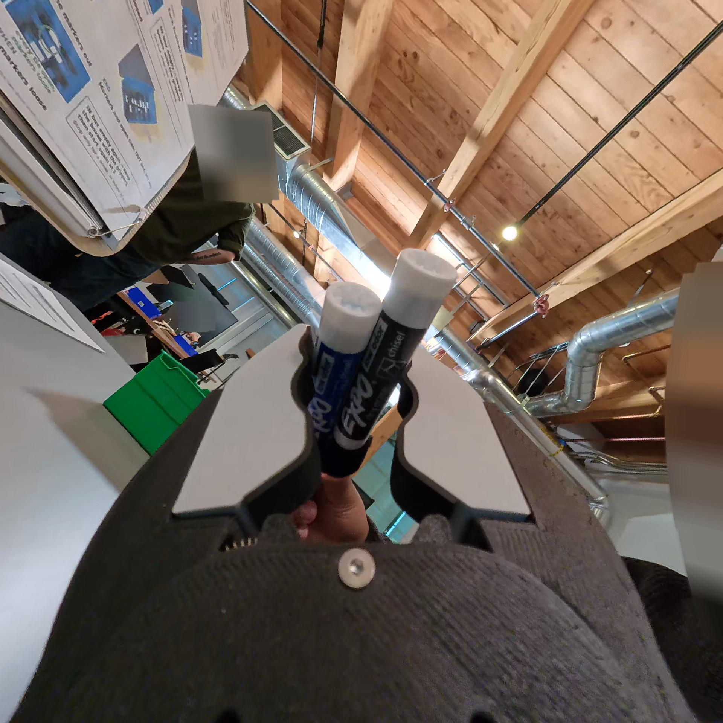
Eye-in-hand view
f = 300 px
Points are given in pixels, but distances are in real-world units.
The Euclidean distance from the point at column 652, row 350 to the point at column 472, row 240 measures 6 feet.
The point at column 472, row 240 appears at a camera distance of 10 feet.
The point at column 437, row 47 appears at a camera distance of 7 feet.
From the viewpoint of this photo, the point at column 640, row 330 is 6 feet away.
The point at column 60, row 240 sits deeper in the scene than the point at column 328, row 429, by 4 feet.
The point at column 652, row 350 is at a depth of 8 feet.
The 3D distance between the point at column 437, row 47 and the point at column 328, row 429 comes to 10 feet.
